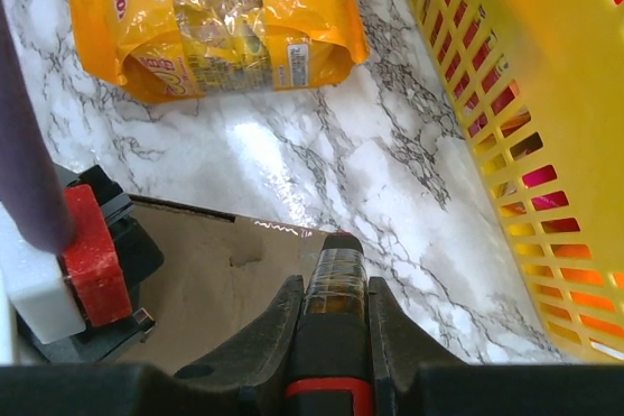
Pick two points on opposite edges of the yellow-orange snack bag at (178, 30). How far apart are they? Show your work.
True span ≈ 17.6 cm
Opposite edges: (74, 30), (363, 30)
Span in pixels = 363 - 74 = 289 px
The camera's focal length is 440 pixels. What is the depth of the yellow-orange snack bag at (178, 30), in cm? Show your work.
Depth = focal length * true span / span in pixels = 440 * 17.6 / 289 = 26.8 cm
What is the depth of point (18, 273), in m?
0.06
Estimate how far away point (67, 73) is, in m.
0.31
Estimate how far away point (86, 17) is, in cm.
26.5
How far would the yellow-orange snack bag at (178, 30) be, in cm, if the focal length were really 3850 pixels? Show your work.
Depth = focal length * true span / span in pixels = 3850 * 17.6 / 289 = 234.5 cm
